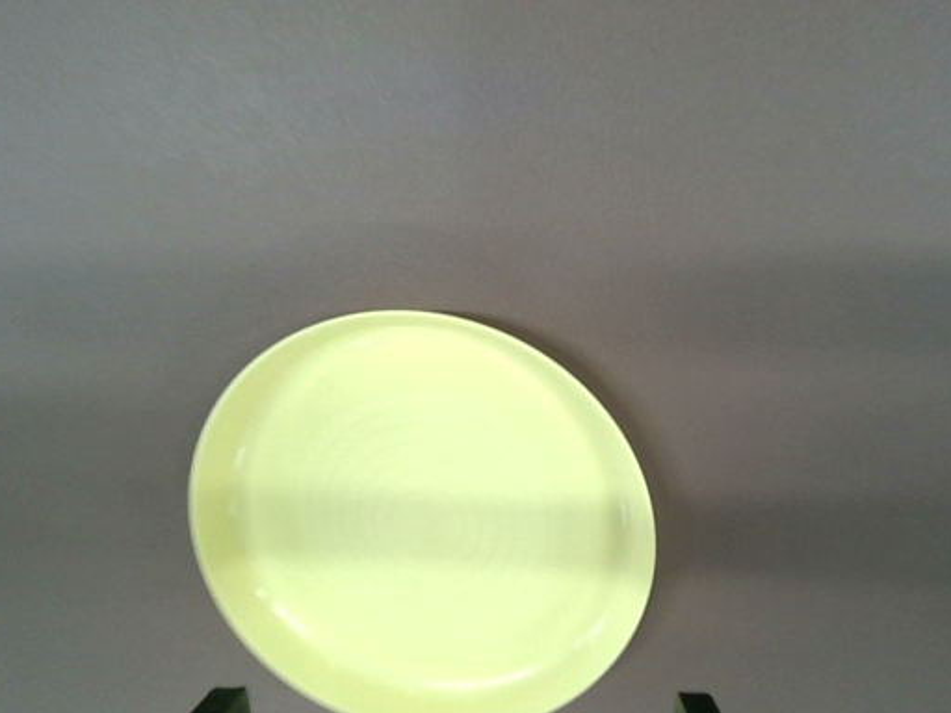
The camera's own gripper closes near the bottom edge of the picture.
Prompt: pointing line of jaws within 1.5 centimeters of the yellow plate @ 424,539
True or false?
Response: False

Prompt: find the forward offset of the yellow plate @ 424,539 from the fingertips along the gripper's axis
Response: Approx. 136 millimeters

